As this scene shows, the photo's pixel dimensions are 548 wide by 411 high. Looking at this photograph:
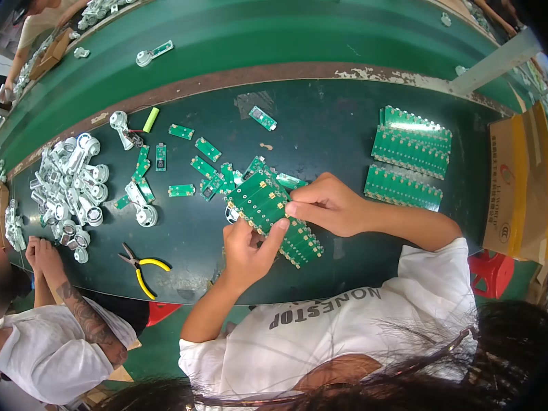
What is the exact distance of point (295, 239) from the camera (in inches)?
11.08

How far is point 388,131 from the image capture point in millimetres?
306

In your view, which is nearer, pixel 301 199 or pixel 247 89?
pixel 301 199

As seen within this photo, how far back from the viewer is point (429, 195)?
1.069 ft

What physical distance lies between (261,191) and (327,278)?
0.225 m

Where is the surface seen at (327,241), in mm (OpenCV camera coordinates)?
(91, 61, 346)

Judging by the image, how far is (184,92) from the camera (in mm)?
334

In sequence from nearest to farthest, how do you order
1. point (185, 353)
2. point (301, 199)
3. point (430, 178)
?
point (301, 199) → point (185, 353) → point (430, 178)

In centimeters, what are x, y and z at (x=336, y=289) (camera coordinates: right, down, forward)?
(11.5, 15.3, 35.3)

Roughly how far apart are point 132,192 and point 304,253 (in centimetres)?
32.8

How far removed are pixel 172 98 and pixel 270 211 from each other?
302 mm

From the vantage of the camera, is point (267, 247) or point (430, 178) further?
point (430, 178)

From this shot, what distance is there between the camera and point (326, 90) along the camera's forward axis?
329mm

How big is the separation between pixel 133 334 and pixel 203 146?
65.1 centimetres

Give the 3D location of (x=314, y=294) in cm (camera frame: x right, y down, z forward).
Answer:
(7.6, 16.2, 35.6)

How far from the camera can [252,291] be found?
352 mm

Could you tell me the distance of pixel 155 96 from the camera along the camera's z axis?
331 mm

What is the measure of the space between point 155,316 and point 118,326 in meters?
0.223

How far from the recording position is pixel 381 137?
308 millimetres

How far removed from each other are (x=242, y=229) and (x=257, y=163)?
14.0 cm

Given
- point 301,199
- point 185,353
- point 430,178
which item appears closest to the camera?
point 301,199

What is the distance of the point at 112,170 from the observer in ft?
1.124
